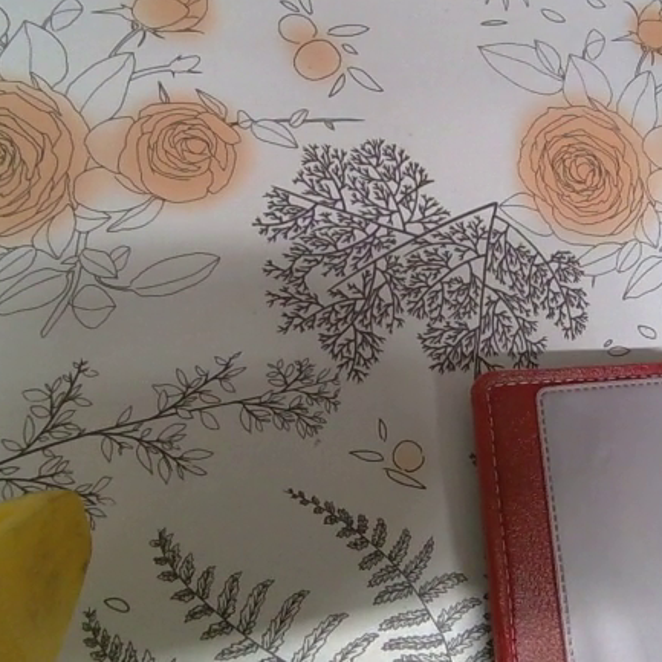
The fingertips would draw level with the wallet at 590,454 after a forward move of 0.042 metres.
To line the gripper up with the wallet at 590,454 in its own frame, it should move 0.051 metres to the right and 0.024 metres down.
